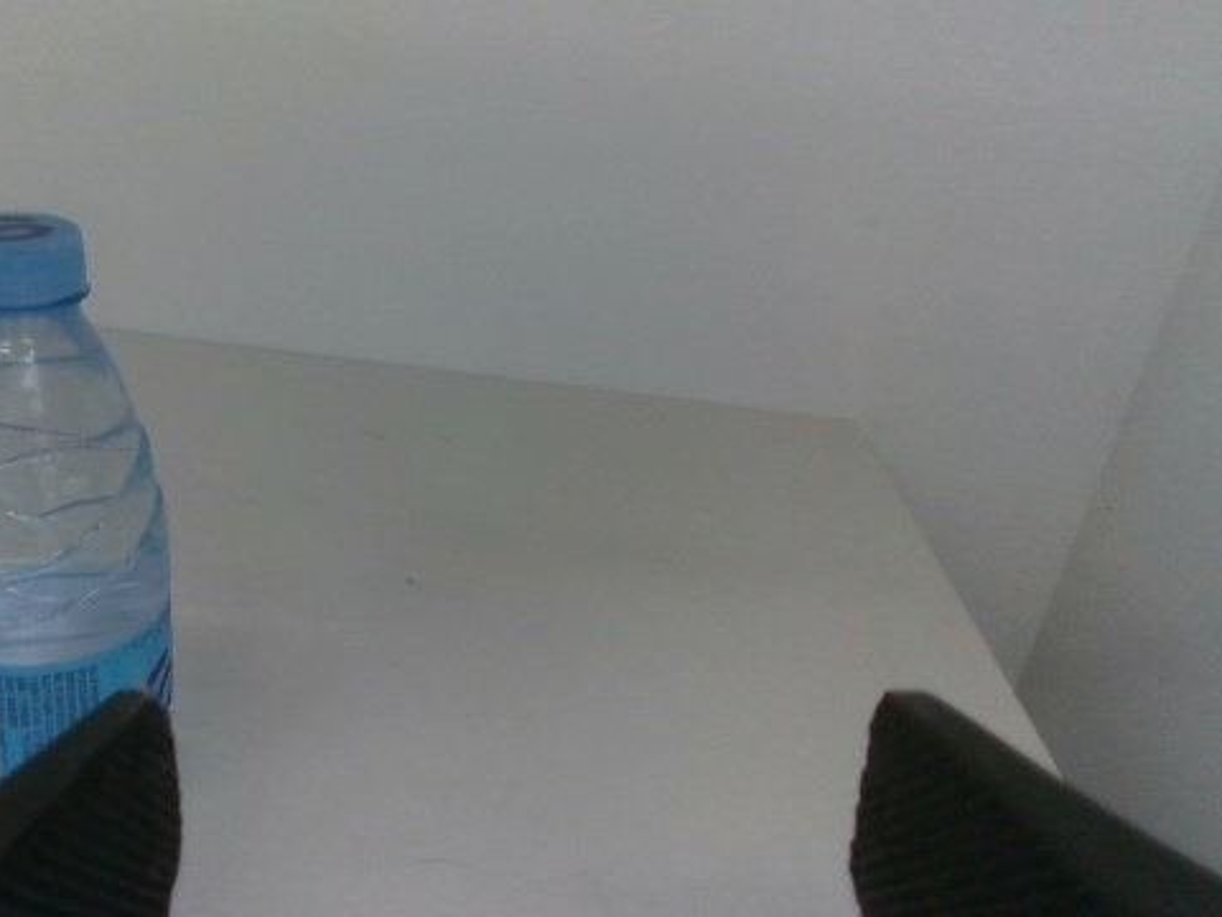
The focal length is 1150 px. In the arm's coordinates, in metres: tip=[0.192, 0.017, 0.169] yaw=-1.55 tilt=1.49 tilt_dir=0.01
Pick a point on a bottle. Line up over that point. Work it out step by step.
Bottle: at (34, 508)
Spot straight below the gripper: below the picture
Error right in the picture ≈ -0.104 m
Error up in the picture ≈ 0.151 m
Picture right, in the arm's axes = (cos(yaw), sin(yaw)) = (cos(-1.55), sin(-1.55)) = (0.021, -1.000)
Picture up, in the arm's axes = (-sin(yaw), cos(yaw)) = (1.000, 0.021)
Move = error right × picture right + error up × picture up = -0.104 × (0.021, -1.000) + 0.151 × (1.000, 0.021) = (0.149, 0.107) m
Goal = tip + move = (0.192, 0.017) + (0.149, 0.107) = (0.341, 0.124) m
Length of the move = √(0.149² + 0.107²) = 0.183 m
Already lined up (within 0.02 m)? 0.183 ≥ 0.02, so no
